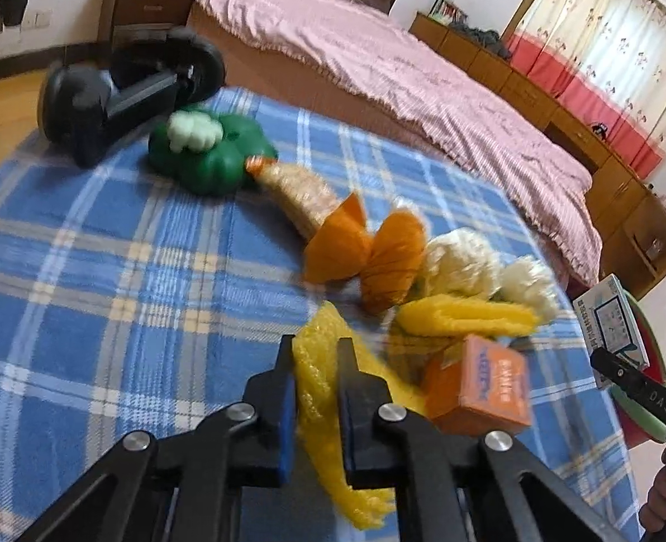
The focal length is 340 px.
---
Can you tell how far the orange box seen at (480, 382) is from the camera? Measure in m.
0.130 m, roughly.
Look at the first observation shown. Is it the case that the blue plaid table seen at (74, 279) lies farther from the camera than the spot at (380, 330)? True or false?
False
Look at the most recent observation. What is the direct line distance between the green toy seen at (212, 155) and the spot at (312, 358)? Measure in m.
My estimate is 0.153 m.
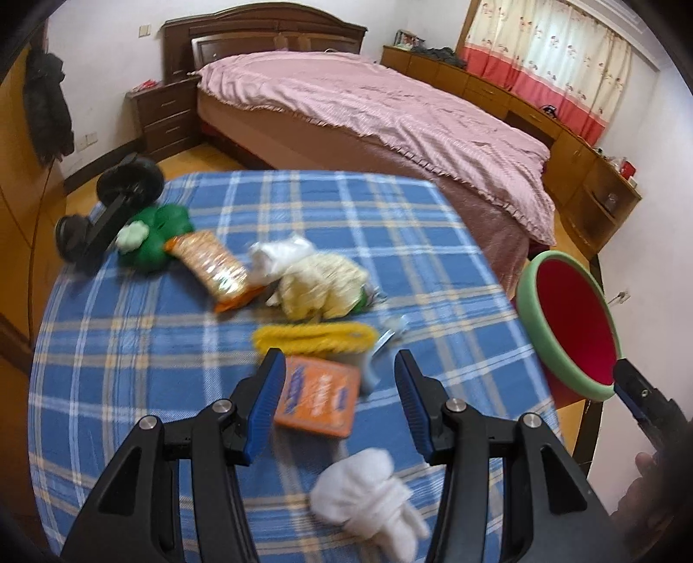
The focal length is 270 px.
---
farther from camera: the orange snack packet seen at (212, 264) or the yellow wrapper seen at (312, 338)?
The orange snack packet, I'd say.
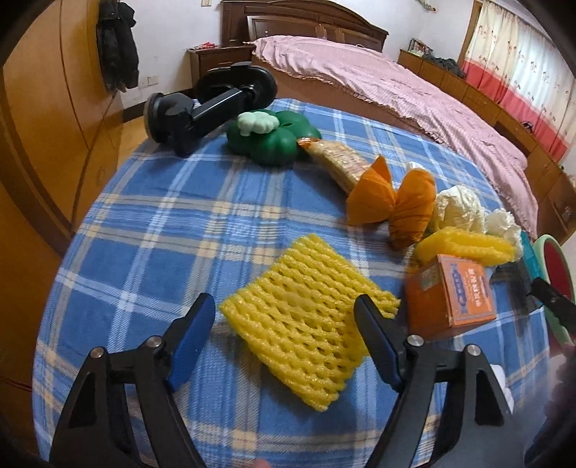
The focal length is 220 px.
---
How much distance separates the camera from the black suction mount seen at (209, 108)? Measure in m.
Roughly 0.185 m.
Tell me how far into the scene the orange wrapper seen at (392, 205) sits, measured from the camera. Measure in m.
The camera is 0.141 m from the orange wrapper seen at (392, 205).
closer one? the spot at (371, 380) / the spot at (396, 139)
The spot at (371, 380), I think.
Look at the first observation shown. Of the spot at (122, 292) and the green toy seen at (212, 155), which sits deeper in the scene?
The green toy seen at (212, 155) is further.
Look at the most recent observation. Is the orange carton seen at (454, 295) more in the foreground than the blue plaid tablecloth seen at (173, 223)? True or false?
True
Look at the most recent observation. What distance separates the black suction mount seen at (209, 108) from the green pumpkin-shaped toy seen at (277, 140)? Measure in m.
The distance is about 0.082 m.
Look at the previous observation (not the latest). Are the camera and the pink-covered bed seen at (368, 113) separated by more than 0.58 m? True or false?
True
